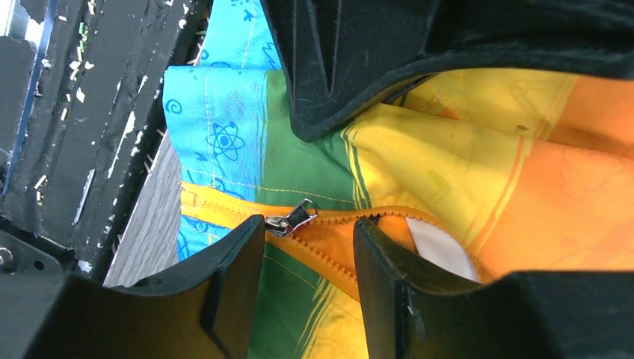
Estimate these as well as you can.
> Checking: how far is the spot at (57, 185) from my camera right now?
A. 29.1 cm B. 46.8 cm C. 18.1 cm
C
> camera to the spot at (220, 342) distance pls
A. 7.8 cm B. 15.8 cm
A
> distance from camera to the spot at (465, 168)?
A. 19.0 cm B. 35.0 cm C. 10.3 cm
C
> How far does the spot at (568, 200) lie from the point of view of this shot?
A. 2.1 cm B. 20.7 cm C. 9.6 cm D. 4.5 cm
C
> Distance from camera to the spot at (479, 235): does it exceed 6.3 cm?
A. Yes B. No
A
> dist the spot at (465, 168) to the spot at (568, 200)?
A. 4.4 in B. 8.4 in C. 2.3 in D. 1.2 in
D
